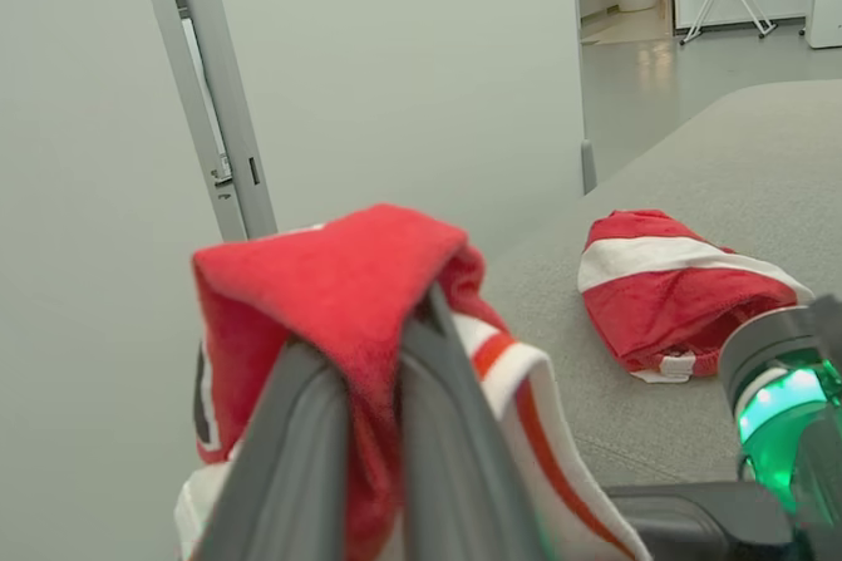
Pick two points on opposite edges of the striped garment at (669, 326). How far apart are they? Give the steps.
Physical size ≈ 11.3 cm
Opposite edges: (643, 381), (710, 243)
Size in the image = sqrt((710 - 643)^2 + (381 - 243)^2) = 153 px
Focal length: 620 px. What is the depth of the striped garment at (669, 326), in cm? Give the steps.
Depth = focal length * physical size / size in the image = 620 * 11.3 / 153 = 45.8 cm
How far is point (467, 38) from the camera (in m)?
1.064
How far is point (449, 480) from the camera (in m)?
0.063
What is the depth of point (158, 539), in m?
0.705
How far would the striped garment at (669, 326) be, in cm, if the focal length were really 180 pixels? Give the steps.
Depth = focal length * physical size / size in the image = 180 * 11.3 / 153 = 13.3 cm
